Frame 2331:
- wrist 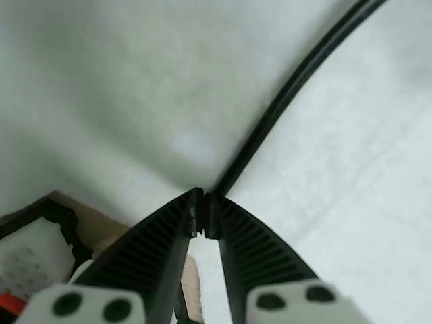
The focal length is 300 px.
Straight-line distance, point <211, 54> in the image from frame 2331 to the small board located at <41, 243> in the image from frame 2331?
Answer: 12 cm
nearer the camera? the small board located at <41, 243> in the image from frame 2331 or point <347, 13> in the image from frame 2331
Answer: point <347, 13> in the image from frame 2331
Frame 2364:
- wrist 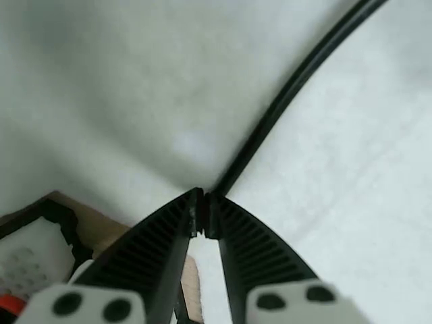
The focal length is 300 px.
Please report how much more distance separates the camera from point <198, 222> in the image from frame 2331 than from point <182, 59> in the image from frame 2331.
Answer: 2 cm
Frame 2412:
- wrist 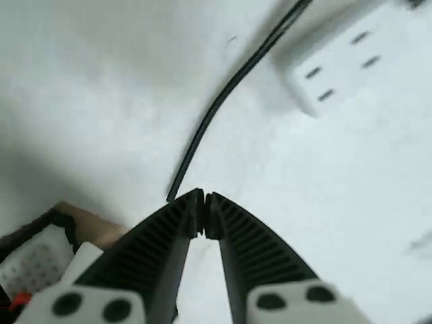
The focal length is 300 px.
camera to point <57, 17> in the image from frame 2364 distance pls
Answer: 10 cm
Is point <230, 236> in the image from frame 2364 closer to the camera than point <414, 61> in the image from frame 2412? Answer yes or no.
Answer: yes
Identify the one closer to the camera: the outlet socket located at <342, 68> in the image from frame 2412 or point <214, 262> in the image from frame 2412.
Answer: the outlet socket located at <342, 68> in the image from frame 2412
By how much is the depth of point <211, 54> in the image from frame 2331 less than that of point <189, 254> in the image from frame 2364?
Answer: 5 cm
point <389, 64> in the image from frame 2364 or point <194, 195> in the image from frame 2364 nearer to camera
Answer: point <389, 64> in the image from frame 2364
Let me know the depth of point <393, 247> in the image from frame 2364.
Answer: 13 cm
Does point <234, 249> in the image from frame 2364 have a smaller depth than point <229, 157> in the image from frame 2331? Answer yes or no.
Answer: yes
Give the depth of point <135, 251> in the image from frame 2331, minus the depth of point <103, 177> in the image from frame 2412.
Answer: -10 cm
